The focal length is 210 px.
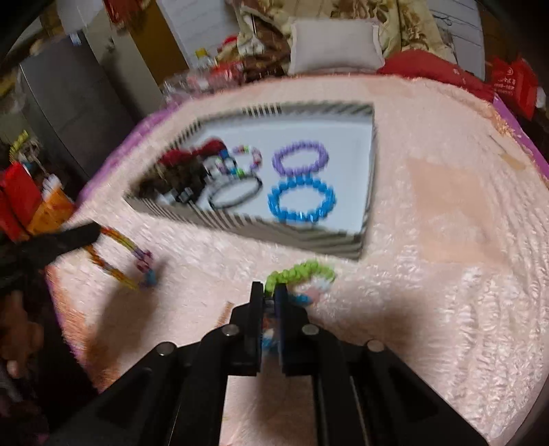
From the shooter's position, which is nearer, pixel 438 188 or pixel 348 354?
pixel 348 354

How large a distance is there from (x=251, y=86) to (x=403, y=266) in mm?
683

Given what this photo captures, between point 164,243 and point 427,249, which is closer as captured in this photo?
point 427,249

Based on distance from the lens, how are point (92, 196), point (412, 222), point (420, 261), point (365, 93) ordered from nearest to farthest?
point (420, 261) < point (412, 222) < point (365, 93) < point (92, 196)

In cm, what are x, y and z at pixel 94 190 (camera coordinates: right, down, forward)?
(-56.9, -14.6, 51.8)

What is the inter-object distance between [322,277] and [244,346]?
9.5cm

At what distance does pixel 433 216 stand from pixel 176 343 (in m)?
0.253

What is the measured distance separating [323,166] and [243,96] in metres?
0.450

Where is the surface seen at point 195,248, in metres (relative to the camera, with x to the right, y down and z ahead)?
(-0.072, 0.015, 0.208)

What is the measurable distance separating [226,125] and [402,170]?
0.313m

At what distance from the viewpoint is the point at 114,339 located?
0.167m

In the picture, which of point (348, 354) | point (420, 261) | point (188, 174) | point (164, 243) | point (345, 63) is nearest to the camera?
point (348, 354)

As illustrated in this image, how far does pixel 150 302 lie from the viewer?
0.185m

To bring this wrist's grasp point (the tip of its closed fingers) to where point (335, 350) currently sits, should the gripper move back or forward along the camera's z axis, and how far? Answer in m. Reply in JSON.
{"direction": "back", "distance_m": 0.065}

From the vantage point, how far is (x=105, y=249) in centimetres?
27.1

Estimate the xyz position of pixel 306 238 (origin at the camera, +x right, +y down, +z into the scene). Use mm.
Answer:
(30, 3, 149)

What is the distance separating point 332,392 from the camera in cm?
4.6

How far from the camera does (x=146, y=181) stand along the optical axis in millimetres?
268

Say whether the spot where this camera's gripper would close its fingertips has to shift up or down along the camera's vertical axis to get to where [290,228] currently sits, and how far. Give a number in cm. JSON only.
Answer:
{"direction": "up", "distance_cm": 4.1}

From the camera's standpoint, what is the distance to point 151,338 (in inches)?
6.27

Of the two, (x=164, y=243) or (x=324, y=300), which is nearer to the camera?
(x=324, y=300)

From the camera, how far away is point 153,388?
1.77 inches

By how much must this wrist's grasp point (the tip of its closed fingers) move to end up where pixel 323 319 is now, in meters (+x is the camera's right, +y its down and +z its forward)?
(0.039, 0.022, 0.003)

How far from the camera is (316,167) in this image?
21.6 cm

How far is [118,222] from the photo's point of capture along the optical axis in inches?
12.00

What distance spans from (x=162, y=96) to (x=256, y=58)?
93.9 cm

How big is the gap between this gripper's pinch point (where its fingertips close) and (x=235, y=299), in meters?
0.044
